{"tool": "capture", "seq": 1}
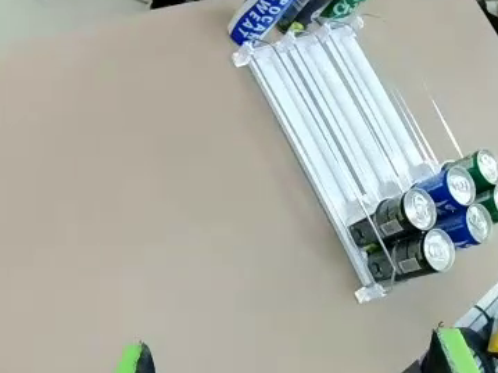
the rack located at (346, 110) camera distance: 729 mm.
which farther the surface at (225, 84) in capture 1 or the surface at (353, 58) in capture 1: The surface at (353, 58) in capture 1.
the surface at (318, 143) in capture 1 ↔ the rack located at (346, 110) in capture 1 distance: 84 mm.
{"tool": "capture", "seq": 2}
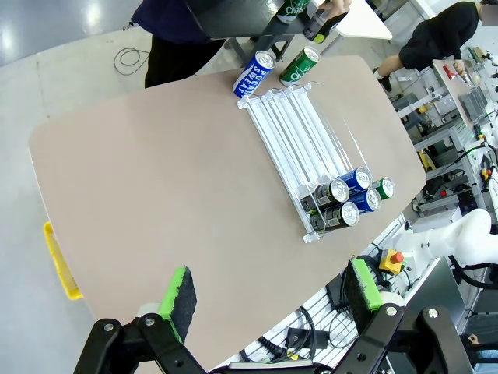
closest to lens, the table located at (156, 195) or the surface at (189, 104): The table located at (156, 195).
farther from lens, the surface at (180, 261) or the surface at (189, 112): The surface at (189, 112).
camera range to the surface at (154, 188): 537 mm.
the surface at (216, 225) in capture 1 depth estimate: 595 mm.
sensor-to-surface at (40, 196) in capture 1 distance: 517 mm.
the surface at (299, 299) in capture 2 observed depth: 612 mm.
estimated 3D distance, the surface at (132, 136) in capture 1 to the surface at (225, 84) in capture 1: 152 mm.
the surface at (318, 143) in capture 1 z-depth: 686 mm.
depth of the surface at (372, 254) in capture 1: 643 mm.
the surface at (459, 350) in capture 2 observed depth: 71 mm.
